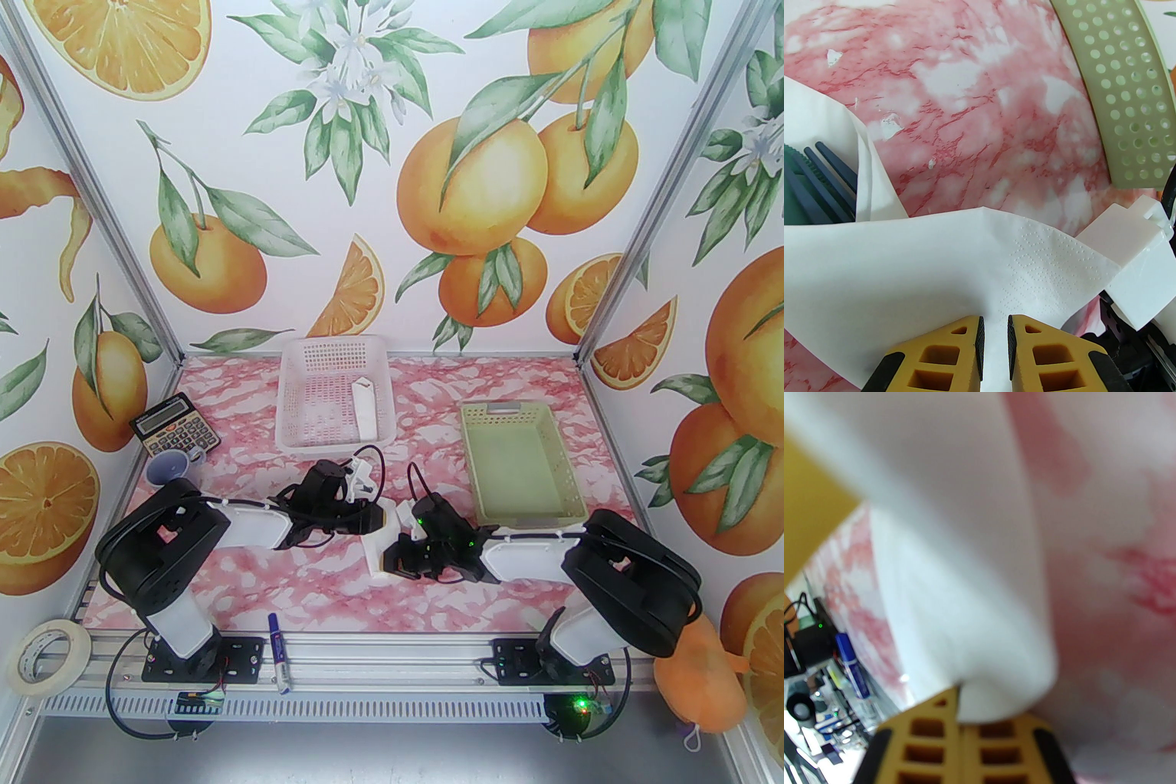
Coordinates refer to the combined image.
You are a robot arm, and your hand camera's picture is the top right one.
Operator: need to line up on the paper napkin at pixel 909,268, how much each way
(A) left 2.0 centimeters; up 3.2 centimeters
(B) left 2.0 centimeters; down 3.2 centimeters
Robot: A
